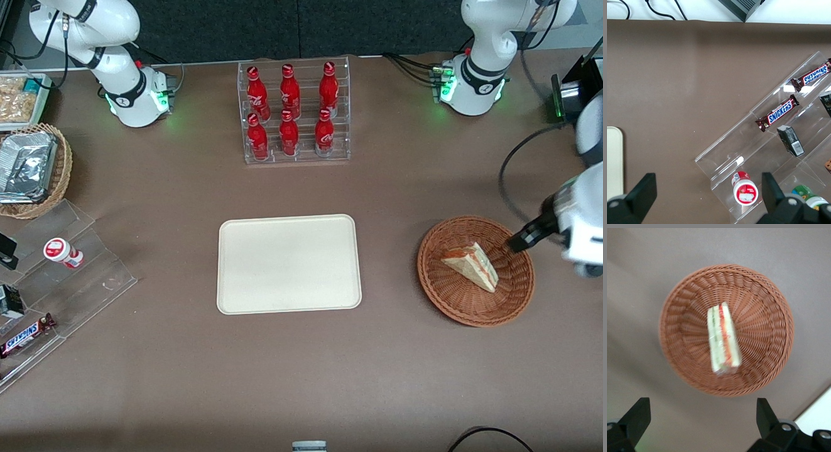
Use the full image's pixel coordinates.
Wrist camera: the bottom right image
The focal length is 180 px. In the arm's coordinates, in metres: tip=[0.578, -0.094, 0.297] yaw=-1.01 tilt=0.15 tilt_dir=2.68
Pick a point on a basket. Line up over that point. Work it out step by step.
Basket: pixel (763, 312)
Where the gripper would land: (724, 345)
Error right in the picture ≈ 0.081 m
Error up in the picture ≈ 0.056 m
Picture right, in the arm's axes = (cos(yaw), sin(yaw)) = (cos(-1.01), sin(-1.01)) = (0.532, -0.847)
Picture up, in the arm's axes = (-sin(yaw), cos(yaw)) = (0.847, 0.532)
Move = error right × picture right + error up × picture up = 0.081 × (0.532, -0.847) + 0.056 × (0.847, 0.532) = (0.091, -0.039) m
Target = tip + move = (0.578, -0.094) + (0.091, -0.039) = (0.669, -0.133) m
Length of the move = √(0.091² + (-0.039)²) = 0.099 m
Already lined up (within 0.02 m)? 0.099 ≥ 0.02, so no
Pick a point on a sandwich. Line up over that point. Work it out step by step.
Sandwich: pixel (722, 339)
Where the gripper would land: (724, 345)
Error right in the picture ≈ -0.004 m
Error up in the picture ≈ 0.011 m
Picture right, in the arm's axes = (cos(yaw), sin(yaw)) = (cos(-1.01), sin(-1.01)) = (0.532, -0.847)
Picture up, in the arm's axes = (-sin(yaw), cos(yaw)) = (0.847, 0.532)
Move = error right × picture right + error up × picture up = -0.004 × (0.532, -0.847) + 0.011 × (0.847, 0.532) = (0.007, 0.009) m
Target = tip + move = (0.578, -0.094) + (0.007, 0.009) = (0.585, -0.085) m
Length of the move = √(0.007² + 0.009²) = 0.011 m
Already lined up (within 0.02 m)? 0.011 < 0.02, so yes
